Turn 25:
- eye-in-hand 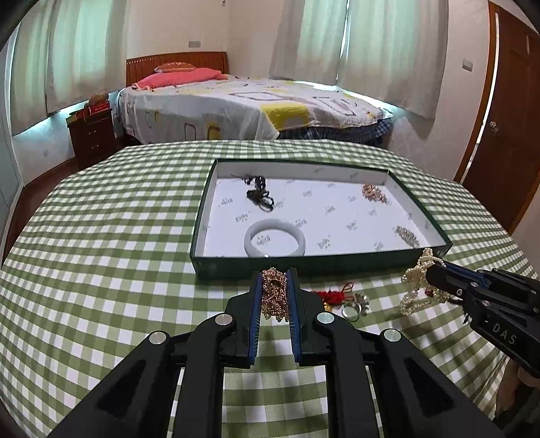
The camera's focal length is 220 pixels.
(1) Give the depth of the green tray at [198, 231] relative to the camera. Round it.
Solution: 22cm
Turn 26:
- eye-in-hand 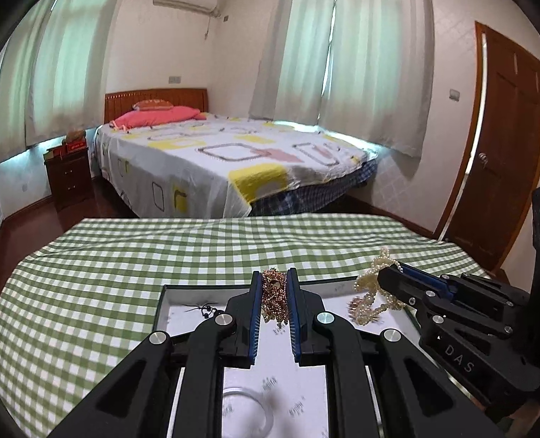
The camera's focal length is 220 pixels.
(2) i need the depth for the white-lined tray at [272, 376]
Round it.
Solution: 19cm
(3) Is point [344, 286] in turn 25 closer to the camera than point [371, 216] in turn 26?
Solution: yes
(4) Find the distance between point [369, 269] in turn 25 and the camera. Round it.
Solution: 22cm
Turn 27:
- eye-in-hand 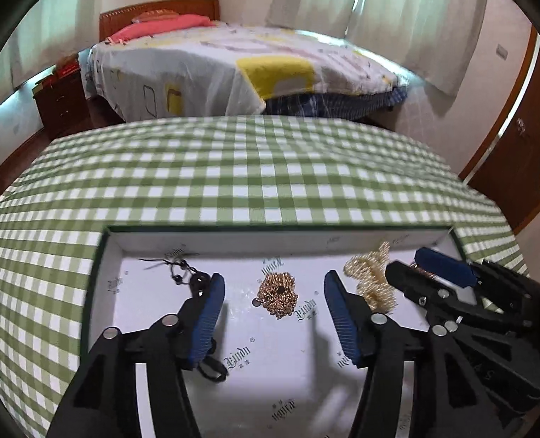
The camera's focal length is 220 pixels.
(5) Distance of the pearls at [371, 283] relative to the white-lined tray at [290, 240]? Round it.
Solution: 8cm
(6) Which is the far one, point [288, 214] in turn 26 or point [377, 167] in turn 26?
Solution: point [377, 167] in turn 26
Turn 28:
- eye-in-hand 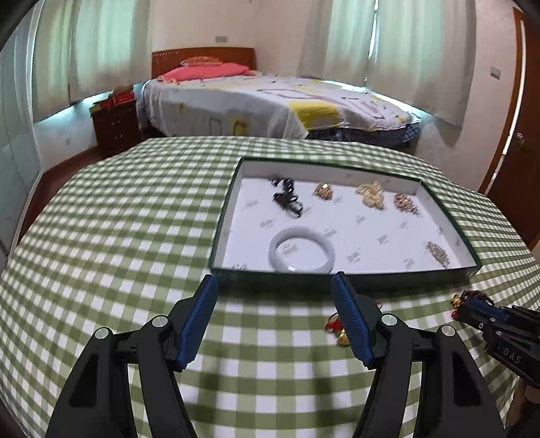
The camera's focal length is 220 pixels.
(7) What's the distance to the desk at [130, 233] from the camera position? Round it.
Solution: 23cm
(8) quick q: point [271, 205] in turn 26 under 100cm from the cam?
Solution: yes
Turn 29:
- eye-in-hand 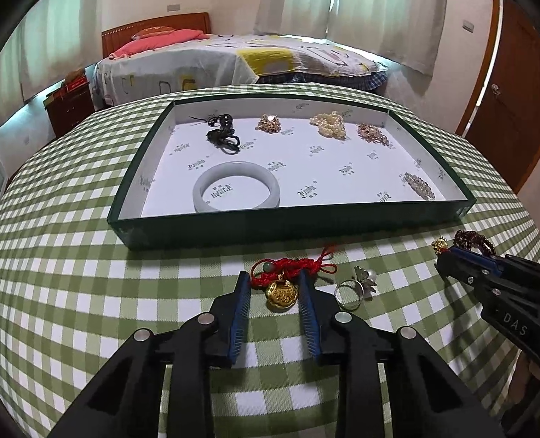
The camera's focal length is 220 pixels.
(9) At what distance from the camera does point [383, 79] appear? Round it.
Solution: 111cm
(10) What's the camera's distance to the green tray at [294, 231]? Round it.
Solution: 14cm
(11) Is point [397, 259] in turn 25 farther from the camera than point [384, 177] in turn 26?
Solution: no
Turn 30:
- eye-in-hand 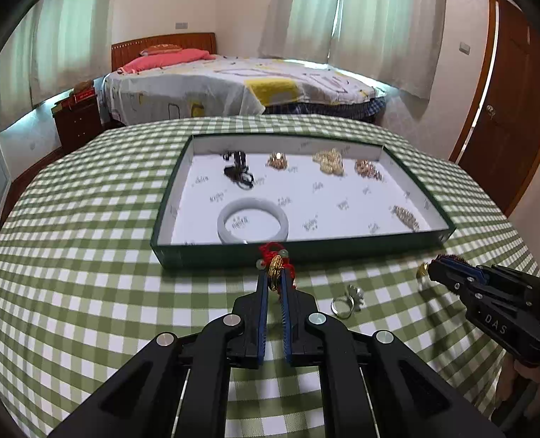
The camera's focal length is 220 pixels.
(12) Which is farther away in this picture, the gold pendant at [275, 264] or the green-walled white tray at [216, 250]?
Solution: the green-walled white tray
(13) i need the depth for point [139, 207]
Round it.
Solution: 22cm
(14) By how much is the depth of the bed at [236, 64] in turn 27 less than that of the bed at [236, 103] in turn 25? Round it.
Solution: 31cm
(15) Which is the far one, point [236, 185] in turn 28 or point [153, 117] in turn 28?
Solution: point [153, 117] in turn 28
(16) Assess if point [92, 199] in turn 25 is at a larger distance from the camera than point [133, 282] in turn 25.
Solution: yes
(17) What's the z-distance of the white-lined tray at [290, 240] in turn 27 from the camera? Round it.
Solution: 16cm
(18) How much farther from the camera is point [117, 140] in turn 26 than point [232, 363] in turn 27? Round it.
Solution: 96cm
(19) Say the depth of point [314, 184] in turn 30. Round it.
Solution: 28cm
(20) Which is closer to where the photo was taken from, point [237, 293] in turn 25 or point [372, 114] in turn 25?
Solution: point [237, 293] in turn 25
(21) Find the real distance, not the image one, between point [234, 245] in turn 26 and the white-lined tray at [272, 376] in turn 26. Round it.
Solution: 25cm
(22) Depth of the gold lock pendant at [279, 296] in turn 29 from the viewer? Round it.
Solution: 12cm
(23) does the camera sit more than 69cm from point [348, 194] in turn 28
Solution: no
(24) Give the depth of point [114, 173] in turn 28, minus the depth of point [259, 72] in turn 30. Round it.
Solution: -37cm
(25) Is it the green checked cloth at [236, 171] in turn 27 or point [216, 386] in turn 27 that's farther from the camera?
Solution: the green checked cloth at [236, 171] in turn 27
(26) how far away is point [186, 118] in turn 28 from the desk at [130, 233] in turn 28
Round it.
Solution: 103cm
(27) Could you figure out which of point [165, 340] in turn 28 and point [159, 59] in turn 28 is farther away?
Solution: point [159, 59] in turn 28
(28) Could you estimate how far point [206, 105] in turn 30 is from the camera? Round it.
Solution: 62cm
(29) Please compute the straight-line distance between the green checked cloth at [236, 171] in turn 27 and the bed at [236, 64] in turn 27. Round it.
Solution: 24cm
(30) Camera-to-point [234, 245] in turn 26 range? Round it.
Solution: 40cm
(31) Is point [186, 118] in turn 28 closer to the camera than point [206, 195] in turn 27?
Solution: no
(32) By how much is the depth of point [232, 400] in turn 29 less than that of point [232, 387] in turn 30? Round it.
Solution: 3cm
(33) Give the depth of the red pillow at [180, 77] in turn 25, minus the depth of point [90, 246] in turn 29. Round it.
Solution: 147cm
